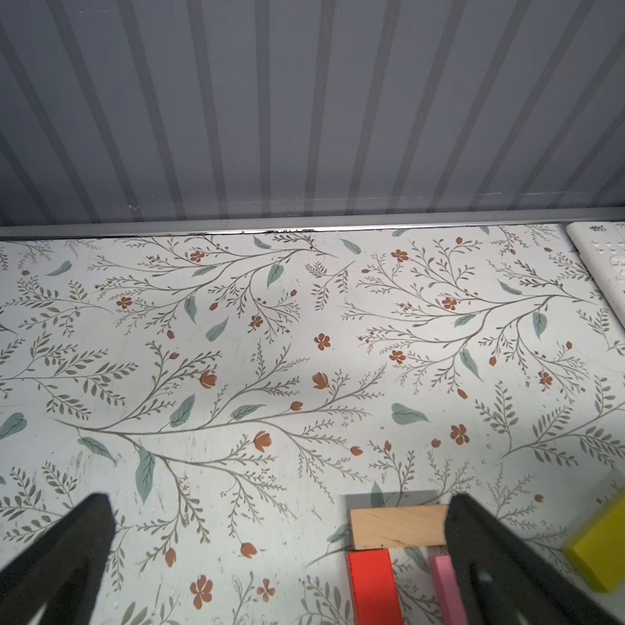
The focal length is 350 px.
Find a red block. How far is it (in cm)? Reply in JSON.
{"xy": [373, 578], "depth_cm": 24.0}
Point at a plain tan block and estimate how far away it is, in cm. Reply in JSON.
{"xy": [383, 528], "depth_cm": 25.6}
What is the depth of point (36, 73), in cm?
32.7
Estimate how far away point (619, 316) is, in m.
0.37
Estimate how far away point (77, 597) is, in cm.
8.1
